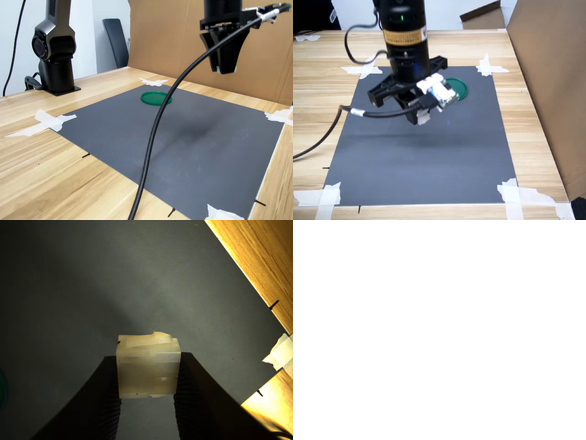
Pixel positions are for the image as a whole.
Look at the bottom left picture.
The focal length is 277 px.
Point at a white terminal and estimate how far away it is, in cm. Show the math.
Location: (147, 369)
Edge pixels: (117, 366), (179, 363)
Apparent size = sqrt((179 - 117)**2 + (366 - 363)**2) = 62 px
True size ~ 2.7 cm
Distance from the camera = focal length * true size / apparent size = 277 * 2.7 / 62 = 12.1 cm
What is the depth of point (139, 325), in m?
0.256
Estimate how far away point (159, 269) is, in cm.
24.2
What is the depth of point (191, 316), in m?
0.262
